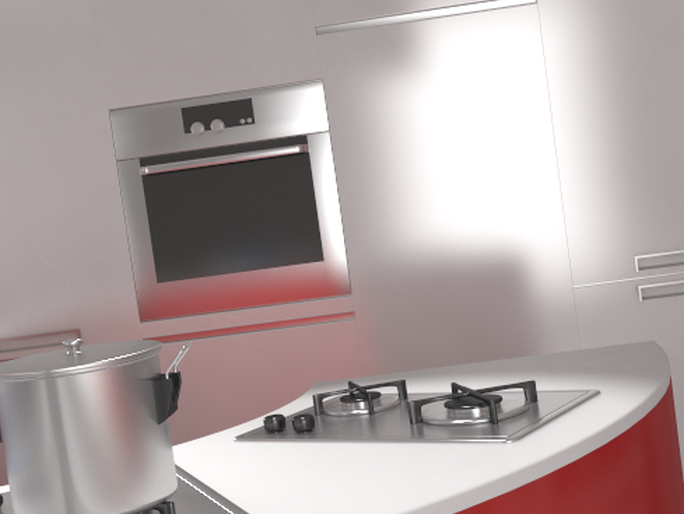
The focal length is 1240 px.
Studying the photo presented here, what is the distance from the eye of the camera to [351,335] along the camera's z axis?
135 inches

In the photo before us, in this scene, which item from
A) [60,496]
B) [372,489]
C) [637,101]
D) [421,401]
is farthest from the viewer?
[637,101]

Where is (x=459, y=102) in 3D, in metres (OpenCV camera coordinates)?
(0.32, -0.42, 3.37)

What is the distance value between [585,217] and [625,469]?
6.00ft

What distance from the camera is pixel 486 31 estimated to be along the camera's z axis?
336cm

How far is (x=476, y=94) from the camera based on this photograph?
337 cm

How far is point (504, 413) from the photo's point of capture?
1.67 m

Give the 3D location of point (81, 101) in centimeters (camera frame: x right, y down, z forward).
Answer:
(-72, -43, 343)

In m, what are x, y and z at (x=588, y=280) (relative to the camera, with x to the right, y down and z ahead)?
(0.67, 0.06, 3.39)

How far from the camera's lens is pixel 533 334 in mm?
3404

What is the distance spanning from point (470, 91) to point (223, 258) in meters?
0.82

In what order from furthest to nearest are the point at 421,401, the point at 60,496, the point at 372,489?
1. the point at 421,401
2. the point at 372,489
3. the point at 60,496

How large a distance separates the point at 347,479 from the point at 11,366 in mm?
419

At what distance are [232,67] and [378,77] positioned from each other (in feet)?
1.31

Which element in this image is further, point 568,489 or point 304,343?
point 304,343

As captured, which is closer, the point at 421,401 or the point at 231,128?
the point at 421,401

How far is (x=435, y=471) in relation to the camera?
1.46 metres

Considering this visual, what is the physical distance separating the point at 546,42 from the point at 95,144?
49.7 inches

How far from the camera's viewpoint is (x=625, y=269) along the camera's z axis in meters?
3.38

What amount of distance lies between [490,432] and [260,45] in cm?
200

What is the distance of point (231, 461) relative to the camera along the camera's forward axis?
5.45 ft

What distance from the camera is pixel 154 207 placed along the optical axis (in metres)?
3.44

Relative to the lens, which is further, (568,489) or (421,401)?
(421,401)
